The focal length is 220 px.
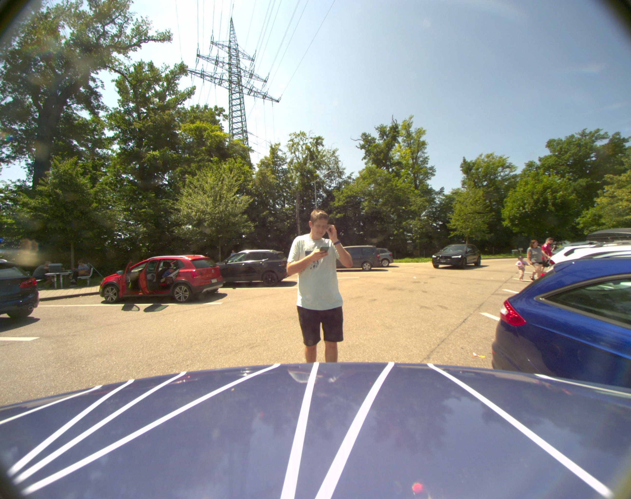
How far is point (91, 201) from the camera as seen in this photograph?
12124 millimetres

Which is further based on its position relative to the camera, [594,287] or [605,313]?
[594,287]

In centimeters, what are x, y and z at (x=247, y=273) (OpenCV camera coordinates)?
(-299, 95, 954)

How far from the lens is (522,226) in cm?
2598

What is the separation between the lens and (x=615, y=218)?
1499cm

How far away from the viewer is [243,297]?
26.7 ft

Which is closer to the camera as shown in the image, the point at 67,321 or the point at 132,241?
the point at 67,321

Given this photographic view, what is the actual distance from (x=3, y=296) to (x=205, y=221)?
14.1 meters

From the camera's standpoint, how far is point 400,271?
1487 cm

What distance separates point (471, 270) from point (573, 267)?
12452 mm

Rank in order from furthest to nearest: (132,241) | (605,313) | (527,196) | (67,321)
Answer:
(527,196) → (132,241) → (67,321) → (605,313)

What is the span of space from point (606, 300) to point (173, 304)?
8909mm

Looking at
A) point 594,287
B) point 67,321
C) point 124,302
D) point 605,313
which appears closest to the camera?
point 605,313

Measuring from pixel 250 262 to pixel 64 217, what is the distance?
33.8 ft

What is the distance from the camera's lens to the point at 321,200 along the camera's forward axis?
98.8 ft

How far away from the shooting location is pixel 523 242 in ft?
126

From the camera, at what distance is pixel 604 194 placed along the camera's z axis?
1507 centimetres

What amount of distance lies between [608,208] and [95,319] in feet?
87.6

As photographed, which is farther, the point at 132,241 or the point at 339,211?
the point at 339,211

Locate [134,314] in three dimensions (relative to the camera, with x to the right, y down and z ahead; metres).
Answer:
(-5.22, 1.78, 6.34)

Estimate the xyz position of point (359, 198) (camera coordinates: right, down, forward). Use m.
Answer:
(5.87, -7.21, 30.04)

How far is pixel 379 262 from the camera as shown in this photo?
14509 mm

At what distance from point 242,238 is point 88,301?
1444 cm
